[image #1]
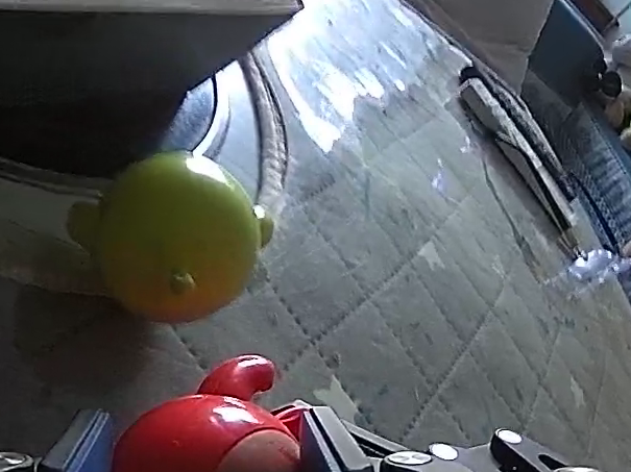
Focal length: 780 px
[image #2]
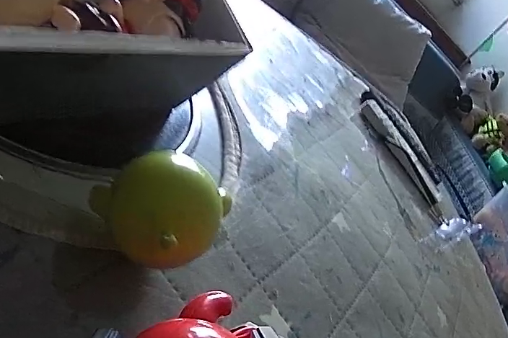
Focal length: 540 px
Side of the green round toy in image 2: left.
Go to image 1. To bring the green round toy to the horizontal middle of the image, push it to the right.
